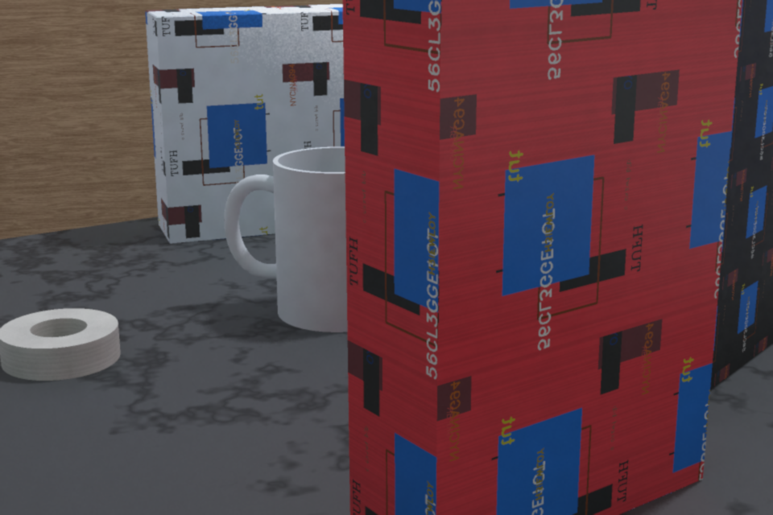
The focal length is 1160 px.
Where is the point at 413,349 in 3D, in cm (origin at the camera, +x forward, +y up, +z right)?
(42.3, -3.4, 1.0)

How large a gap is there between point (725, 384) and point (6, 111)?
3155mm

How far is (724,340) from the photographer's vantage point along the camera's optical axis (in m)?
0.62

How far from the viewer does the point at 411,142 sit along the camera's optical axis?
402 mm

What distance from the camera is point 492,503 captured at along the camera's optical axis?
17.55 inches

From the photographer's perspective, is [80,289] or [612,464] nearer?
[612,464]

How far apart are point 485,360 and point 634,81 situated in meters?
0.12

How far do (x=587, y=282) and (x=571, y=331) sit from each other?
0.067 ft

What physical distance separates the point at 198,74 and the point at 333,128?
11.6 cm

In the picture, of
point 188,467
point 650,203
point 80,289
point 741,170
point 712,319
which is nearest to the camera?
point 650,203

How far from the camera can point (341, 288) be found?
704mm

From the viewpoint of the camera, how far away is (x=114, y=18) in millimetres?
3427

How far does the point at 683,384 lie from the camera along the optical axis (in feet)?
1.64

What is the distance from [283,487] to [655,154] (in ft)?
0.72

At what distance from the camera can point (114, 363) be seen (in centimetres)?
66.4

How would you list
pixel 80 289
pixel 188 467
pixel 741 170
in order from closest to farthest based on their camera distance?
1. pixel 188 467
2. pixel 741 170
3. pixel 80 289

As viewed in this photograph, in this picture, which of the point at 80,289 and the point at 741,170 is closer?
the point at 741,170

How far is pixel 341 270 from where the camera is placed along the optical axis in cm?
70.0

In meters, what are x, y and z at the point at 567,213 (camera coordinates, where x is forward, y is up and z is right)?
(0.433, 0.016, 0.068)

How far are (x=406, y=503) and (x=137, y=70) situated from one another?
3.20 metres

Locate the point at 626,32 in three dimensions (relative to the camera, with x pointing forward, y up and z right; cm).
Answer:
(42.9, 8.3, 8.9)

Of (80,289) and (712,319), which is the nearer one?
(712,319)

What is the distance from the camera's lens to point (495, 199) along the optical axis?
0.41m
